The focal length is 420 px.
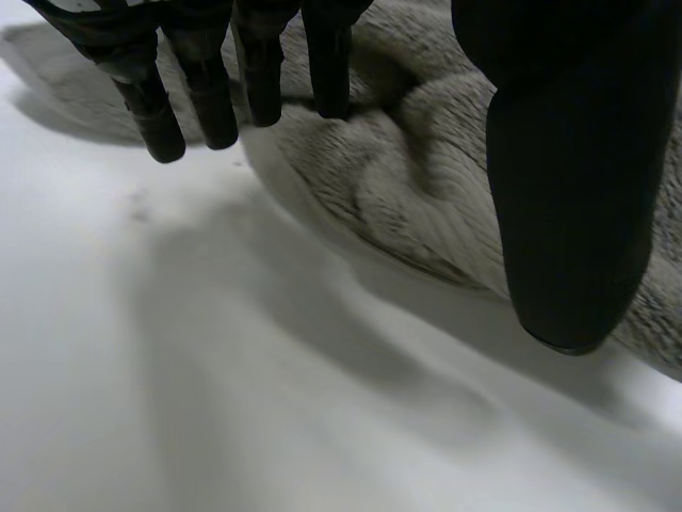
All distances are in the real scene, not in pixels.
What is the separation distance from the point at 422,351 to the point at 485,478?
0.083 meters

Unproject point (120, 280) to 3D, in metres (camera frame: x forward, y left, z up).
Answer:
(0.284, 0.151, -0.014)

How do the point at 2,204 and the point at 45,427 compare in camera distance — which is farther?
the point at 2,204

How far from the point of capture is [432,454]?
248mm

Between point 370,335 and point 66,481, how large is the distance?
189 millimetres

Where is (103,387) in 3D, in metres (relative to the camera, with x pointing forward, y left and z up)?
(0.245, 0.141, -0.076)

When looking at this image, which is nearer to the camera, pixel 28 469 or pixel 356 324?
pixel 28 469

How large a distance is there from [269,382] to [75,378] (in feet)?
0.372

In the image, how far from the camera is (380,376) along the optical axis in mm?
271

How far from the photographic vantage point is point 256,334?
0.276 metres

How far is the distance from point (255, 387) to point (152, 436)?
0.203ft

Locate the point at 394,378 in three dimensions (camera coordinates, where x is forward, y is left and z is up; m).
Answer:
(0.272, -0.034, -0.077)

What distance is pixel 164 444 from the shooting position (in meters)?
0.234

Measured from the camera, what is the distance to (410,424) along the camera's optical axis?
257 millimetres

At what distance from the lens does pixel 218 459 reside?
0.765ft

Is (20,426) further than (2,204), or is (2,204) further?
(2,204)

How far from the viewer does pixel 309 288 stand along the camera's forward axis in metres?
0.300

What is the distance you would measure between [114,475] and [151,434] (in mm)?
25

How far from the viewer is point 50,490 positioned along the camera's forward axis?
0.214 metres

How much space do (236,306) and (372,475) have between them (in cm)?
13.6

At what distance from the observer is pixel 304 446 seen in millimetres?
242
